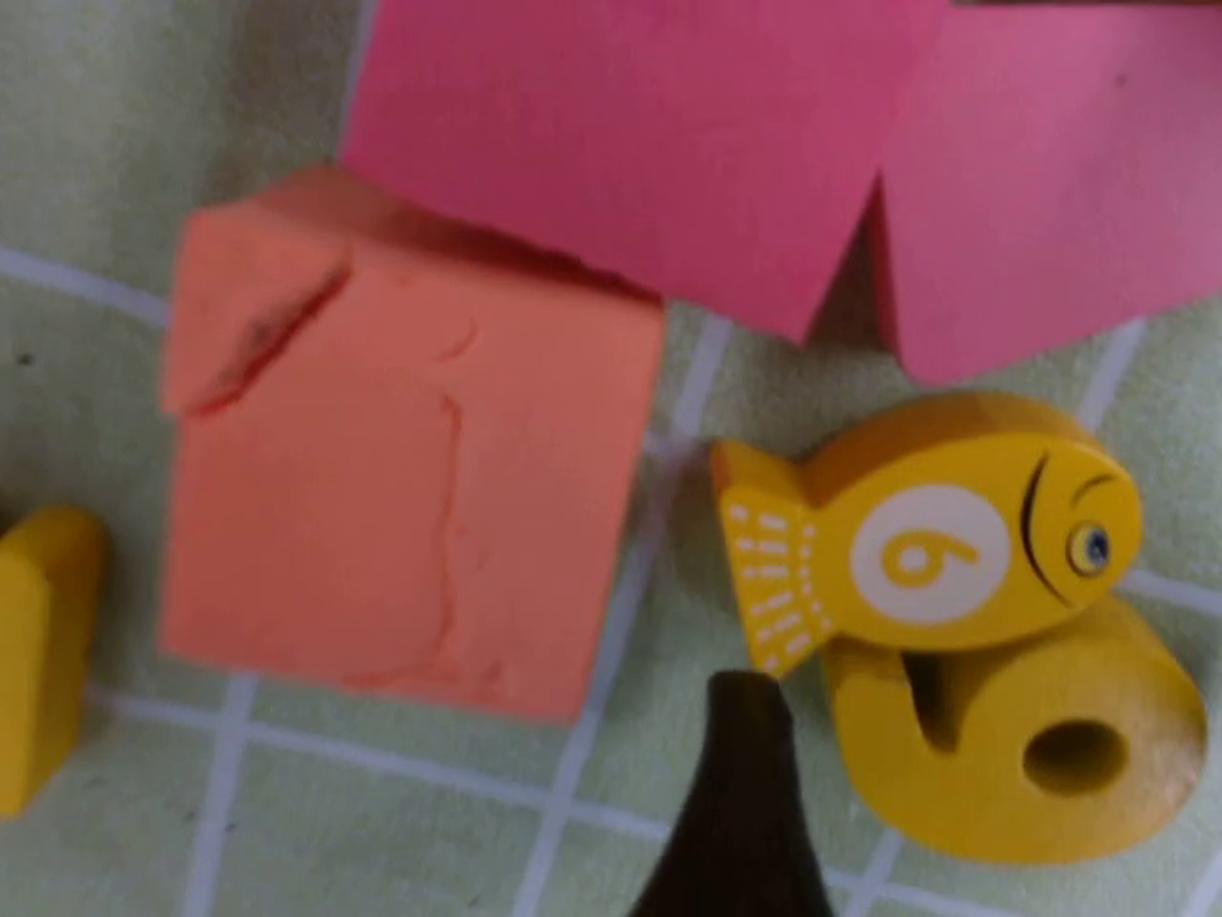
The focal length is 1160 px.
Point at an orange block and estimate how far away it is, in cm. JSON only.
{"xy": [400, 497], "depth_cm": 8.3}
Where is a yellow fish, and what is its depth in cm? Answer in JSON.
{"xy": [936, 554], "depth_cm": 10.9}
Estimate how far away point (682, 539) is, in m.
0.123
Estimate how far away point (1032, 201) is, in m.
0.094
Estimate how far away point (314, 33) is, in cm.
10.6
